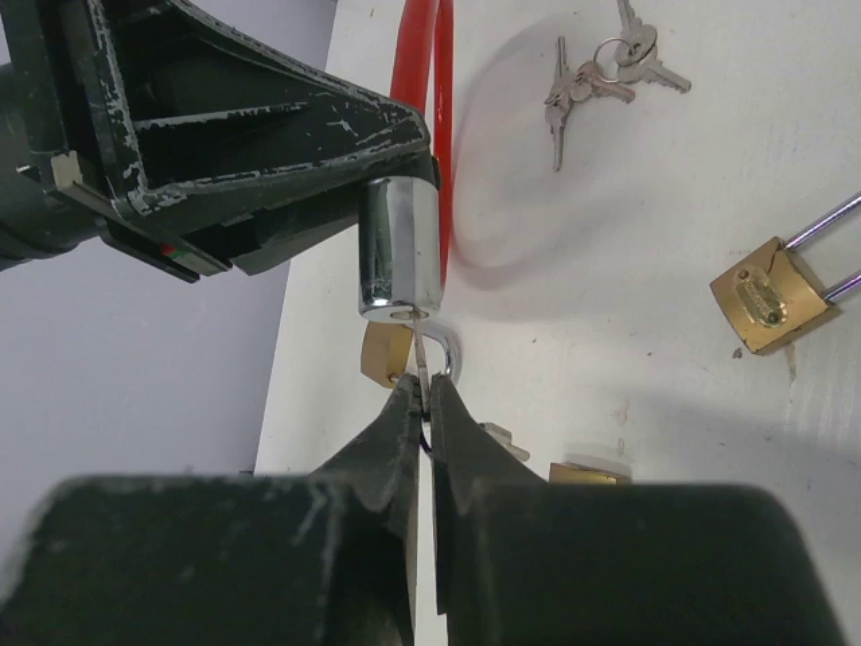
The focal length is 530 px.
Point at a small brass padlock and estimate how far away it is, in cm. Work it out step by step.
Location: (772, 299)
Opposite edges: (785, 242), (828, 320)
Size in pixels = sqrt((828 - 785)^2 + (320 - 242)^2) = 89 px
Actual size ≈ 2.7 cm
Distance from the camera = focal length * actual size / size in pixels = 530 * 2.7 / 89 = 16.1 cm
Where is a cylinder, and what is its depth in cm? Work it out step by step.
Location: (398, 216)
Opposite edges: (400, 176), (400, 320)
Size in pixels = 320 - 176 = 144 px
Actual size ≈ 4.4 cm
Distance from the camera = focal length * actual size / size in pixels = 530 * 4.4 / 144 = 16.2 cm
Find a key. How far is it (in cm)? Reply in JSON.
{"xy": [650, 70], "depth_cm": 23.2}
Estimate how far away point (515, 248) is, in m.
0.295
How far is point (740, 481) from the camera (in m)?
0.173
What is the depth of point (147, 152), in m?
0.139
